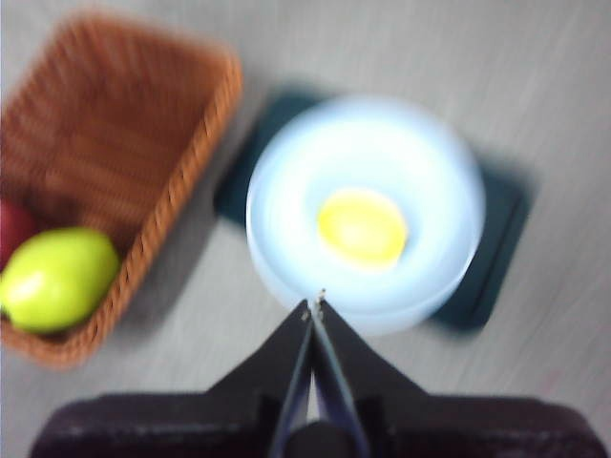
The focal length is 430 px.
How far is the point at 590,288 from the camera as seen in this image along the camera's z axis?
0.37 metres

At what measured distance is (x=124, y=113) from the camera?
0.45 m

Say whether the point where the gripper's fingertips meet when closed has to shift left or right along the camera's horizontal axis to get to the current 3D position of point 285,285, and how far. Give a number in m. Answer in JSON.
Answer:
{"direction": "left", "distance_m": 0.024}

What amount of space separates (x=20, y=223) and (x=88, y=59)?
180 mm

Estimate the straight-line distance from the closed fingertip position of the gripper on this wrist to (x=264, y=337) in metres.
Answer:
0.26

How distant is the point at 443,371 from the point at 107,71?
44.0 centimetres

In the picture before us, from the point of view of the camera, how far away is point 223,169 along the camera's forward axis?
0.43 m

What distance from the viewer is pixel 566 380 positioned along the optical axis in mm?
346

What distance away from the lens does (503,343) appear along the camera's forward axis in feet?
1.18

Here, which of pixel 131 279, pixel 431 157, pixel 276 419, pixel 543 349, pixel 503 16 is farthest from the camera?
pixel 503 16

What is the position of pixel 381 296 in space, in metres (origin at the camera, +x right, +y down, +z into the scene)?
(0.058, 0.058, 0.366)

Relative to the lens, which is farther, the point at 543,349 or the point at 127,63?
the point at 127,63

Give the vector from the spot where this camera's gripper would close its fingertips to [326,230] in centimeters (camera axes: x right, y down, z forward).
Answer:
(1.0, -2.7, 22.9)

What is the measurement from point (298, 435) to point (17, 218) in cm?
39.1

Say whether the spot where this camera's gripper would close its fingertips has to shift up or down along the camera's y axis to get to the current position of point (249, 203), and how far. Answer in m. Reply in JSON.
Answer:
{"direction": "up", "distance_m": 0.051}

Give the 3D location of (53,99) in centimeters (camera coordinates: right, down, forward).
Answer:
(-25.0, -12.4, 41.8)

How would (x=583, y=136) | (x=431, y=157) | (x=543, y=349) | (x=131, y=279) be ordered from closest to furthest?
(x=131, y=279), (x=543, y=349), (x=431, y=157), (x=583, y=136)

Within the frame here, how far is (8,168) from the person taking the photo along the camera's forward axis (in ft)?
1.31

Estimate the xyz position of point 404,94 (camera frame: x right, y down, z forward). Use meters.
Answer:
(0.096, -0.140, 0.456)

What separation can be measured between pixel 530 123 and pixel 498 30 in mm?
120

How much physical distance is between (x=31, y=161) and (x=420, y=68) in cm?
40.5

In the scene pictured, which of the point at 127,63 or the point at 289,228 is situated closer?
the point at 289,228

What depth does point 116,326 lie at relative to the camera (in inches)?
14.94

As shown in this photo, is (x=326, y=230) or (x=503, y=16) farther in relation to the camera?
(x=503, y=16)

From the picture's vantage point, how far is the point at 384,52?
1.560 feet

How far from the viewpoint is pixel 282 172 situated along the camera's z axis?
402 mm

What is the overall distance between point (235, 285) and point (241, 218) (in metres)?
0.06
